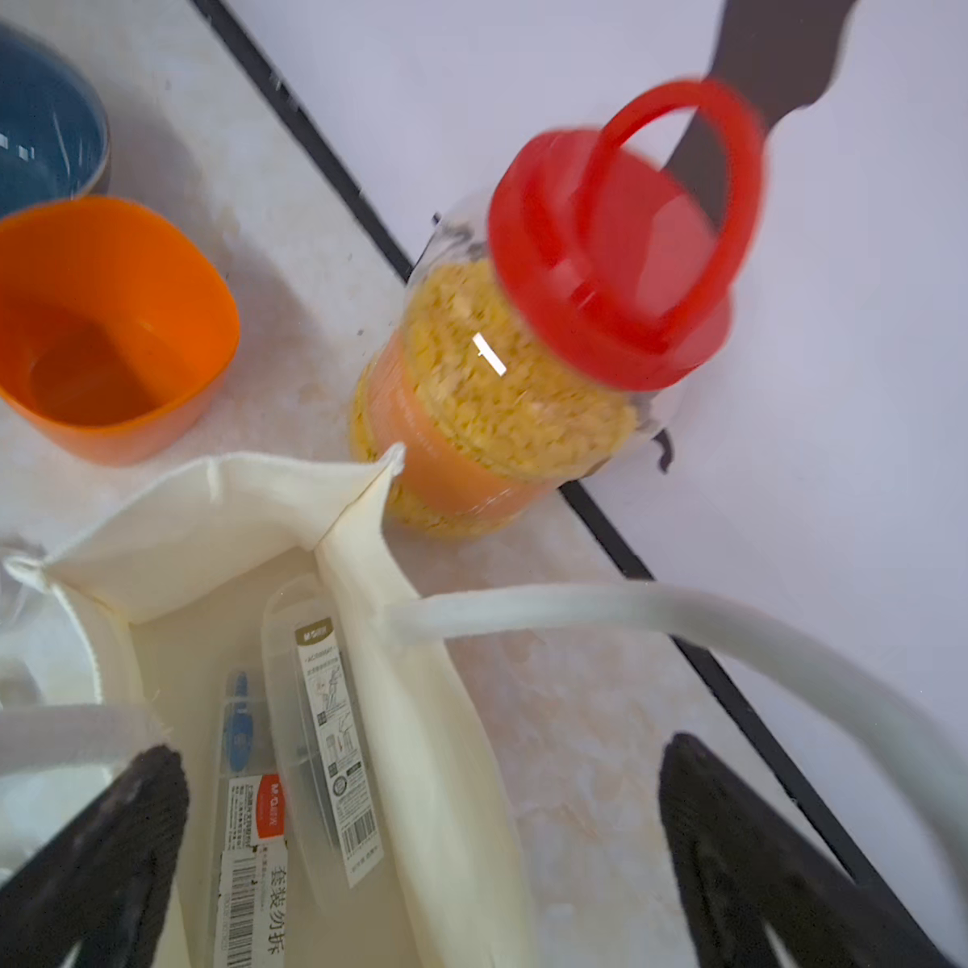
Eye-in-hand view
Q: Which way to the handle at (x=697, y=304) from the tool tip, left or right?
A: right
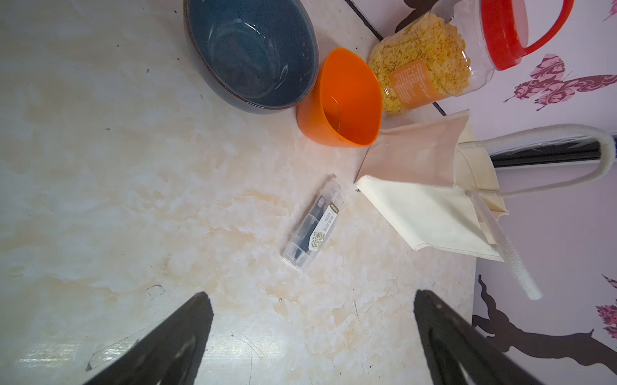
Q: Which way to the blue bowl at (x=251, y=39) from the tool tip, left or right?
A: left
